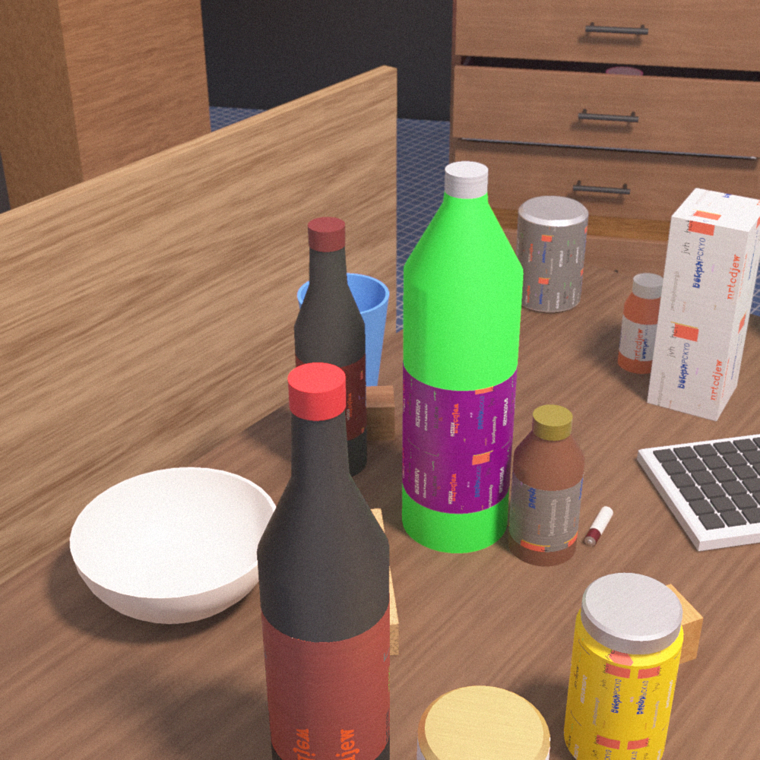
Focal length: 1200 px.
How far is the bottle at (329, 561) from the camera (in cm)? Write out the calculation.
Actual size ≈ 7.4 cm
Endpoints: (257, 561), (389, 561)
Size in the image = 389 - 257 = 132 px
Distance = focal length · actual size / size in the image = 1200 · 7.4 / 132 = 67.3 cm
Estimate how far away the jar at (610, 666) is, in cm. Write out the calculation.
Actual size ≈ 6.5 cm
Endpoints: (571, 662), (676, 674)
Size in the image = √((676 - 571)² + (674 - 662)²) = 106 px
Distance = focal length · actual size / size in the image = 1200 · 6.5 / 106 = 73.6 cm
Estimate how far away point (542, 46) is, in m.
2.136
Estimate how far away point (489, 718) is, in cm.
67.8
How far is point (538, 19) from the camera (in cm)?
211.2
